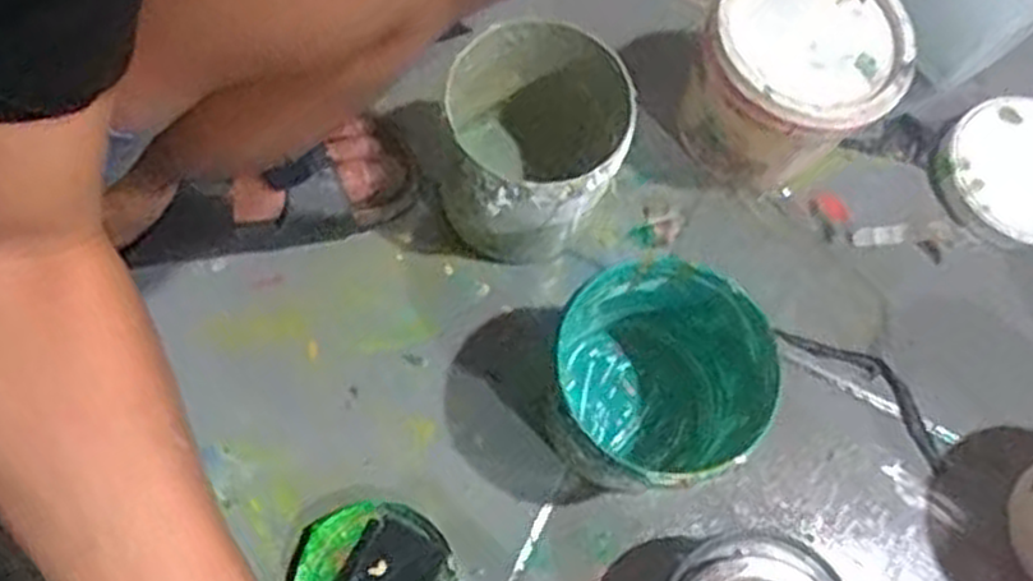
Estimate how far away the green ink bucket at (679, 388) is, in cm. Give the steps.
Edges: (664, 255), (664, 488)
Real size ≈ 14.0 cm
Size in the image = 488 - 255 = 233 px
Focal length ≈ 990 px
Depth = focal length · real size / size in the image = 990 · 14.0 / 233 = 59.5 cm
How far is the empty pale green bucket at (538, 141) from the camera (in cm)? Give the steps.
Edges: (538, 18), (538, 262)
Real size ≈ 16.1 cm
Size in the image = 262 - 18 = 244 px
Depth = focal length · real size / size in the image = 990 · 16.1 / 244 = 65.3 cm
